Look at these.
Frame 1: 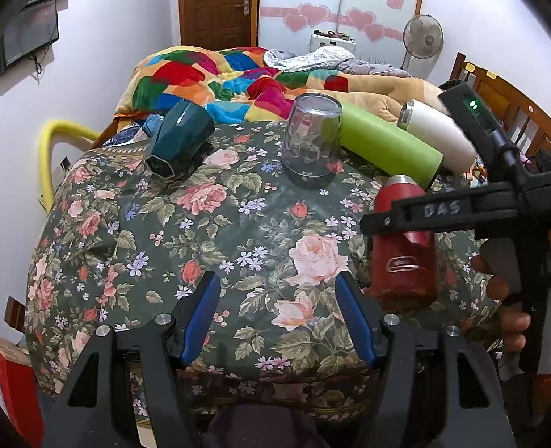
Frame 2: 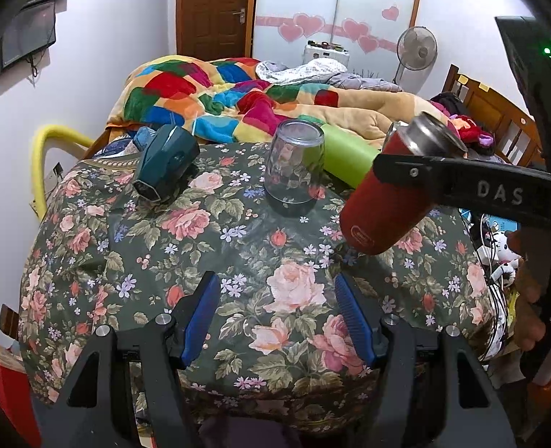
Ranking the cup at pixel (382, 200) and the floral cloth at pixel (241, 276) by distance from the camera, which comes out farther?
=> The floral cloth
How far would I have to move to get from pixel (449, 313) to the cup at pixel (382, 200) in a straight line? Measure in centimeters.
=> Approximately 19.4 centimeters
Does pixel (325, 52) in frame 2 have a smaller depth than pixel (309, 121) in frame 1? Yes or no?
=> No
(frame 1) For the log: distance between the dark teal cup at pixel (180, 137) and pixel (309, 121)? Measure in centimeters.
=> Approximately 14.7 centimeters
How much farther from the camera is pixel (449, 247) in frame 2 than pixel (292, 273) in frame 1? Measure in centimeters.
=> 5.3 centimeters
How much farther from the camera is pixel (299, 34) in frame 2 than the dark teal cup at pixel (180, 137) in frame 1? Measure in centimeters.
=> 121.2 centimeters
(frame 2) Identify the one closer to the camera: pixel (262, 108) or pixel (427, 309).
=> Pixel (427, 309)
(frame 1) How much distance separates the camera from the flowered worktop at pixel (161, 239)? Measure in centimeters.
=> Approximately 21.0 centimeters
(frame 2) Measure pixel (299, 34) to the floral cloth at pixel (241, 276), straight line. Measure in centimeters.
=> Approximately 213.7 centimeters
